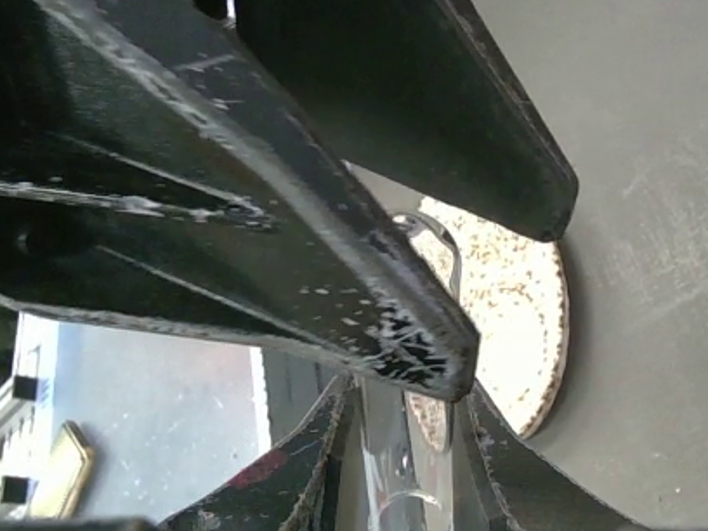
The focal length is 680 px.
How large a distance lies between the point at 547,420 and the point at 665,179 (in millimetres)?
130

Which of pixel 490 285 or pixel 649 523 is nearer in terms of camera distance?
pixel 649 523

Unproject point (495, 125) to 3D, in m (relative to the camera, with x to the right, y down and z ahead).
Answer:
(0.026, -0.025, 0.123)

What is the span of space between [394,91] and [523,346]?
9.24 inches

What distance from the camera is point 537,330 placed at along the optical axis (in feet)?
1.101

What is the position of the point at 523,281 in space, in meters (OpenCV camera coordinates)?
(0.089, 0.009, 0.352)

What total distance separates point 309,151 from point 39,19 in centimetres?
3.9

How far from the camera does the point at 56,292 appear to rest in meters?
0.115

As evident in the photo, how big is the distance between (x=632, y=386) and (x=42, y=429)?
664 millimetres

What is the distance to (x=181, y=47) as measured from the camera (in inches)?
3.24

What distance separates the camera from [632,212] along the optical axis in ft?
1.063

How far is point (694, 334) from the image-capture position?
0.281m

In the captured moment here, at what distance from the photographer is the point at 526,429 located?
30.7cm

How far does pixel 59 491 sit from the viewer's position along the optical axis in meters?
0.651

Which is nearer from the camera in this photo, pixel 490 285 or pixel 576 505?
pixel 576 505

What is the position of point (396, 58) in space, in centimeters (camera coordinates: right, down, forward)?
(0.8, -3.8, 12.6)

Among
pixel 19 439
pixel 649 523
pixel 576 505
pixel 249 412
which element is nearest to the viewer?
pixel 576 505

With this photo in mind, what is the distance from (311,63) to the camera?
13.8 cm

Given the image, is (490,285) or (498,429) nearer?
(498,429)

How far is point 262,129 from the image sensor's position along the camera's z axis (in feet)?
0.281

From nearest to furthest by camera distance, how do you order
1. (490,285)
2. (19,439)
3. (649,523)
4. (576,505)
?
(576,505) < (649,523) < (490,285) < (19,439)

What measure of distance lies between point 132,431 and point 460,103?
0.561 meters
